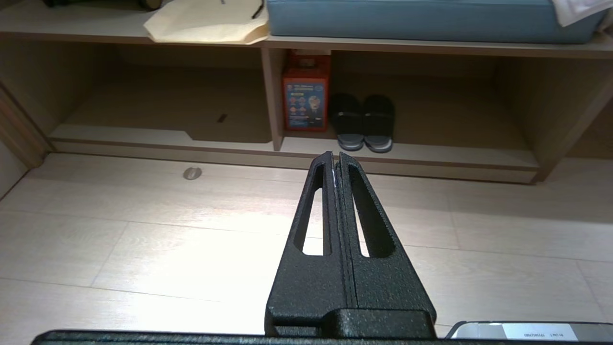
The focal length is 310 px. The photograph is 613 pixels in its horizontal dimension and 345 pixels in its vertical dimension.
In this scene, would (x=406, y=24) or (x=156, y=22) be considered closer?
(x=406, y=24)

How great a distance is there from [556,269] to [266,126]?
91.0 cm

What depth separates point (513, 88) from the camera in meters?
1.081

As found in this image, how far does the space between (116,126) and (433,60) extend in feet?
3.909

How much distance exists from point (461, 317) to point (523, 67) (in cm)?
83.3

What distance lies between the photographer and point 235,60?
1.301 m

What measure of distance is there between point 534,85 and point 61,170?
155.0 cm

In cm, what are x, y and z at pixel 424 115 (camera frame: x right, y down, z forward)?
(40.4, -21.0, 109.0)

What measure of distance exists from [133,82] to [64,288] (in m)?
0.830

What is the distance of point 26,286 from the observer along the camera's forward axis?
0.765 m

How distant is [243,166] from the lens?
1.034 metres

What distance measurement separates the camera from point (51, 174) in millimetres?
1016

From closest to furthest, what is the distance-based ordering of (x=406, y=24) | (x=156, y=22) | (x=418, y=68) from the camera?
(x=406, y=24) < (x=156, y=22) < (x=418, y=68)

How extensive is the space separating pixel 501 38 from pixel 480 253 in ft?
1.723

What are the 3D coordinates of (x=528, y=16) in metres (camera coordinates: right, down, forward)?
(0.463, -0.334, 0.651)

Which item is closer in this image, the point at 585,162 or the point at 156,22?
the point at 156,22

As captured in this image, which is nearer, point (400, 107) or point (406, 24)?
point (406, 24)

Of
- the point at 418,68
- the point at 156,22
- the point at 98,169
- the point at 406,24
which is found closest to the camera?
the point at 406,24

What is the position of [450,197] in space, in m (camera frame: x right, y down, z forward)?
(0.430, 0.067, 0.940)

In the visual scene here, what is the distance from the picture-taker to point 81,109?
3.716ft

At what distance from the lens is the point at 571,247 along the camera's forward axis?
32.48 inches

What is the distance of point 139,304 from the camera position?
732 mm

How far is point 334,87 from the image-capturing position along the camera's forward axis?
47.58 inches
